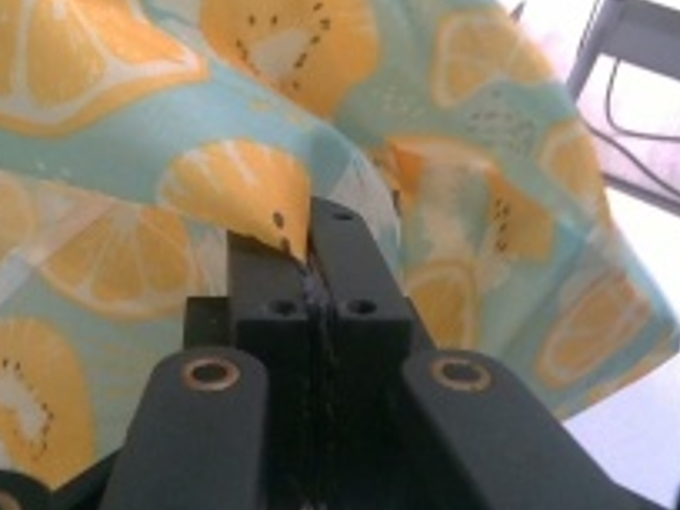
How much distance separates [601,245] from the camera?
18.1cm

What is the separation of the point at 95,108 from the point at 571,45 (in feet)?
7.880

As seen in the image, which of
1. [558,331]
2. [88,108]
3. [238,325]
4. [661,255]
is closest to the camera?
[238,325]

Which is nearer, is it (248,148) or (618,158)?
(248,148)

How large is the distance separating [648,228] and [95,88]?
430 mm

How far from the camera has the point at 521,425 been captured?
0.224 ft

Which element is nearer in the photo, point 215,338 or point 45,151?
point 215,338

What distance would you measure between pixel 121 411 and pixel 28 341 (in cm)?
2.7

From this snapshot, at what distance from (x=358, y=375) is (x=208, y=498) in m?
0.031

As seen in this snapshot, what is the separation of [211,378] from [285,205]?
0.039 meters

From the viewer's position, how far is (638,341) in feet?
0.637

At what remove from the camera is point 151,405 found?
0.066m

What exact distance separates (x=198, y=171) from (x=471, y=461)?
0.058 m

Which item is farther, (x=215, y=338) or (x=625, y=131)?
(x=625, y=131)

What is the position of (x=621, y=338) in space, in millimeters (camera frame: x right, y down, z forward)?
(68, 20, 193)

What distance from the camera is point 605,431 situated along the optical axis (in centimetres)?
34.1

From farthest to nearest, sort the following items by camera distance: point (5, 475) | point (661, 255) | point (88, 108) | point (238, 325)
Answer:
1. point (661, 255)
2. point (88, 108)
3. point (238, 325)
4. point (5, 475)

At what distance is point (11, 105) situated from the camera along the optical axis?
0.112 m

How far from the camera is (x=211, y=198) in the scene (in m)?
0.102

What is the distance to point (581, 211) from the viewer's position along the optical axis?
179mm

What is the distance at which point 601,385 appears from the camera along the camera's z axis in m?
0.198

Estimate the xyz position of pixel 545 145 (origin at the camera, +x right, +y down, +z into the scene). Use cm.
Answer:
(4.7, -2.6, 17.6)

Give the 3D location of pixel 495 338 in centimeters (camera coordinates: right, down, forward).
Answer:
(3.6, 2.0, 18.4)
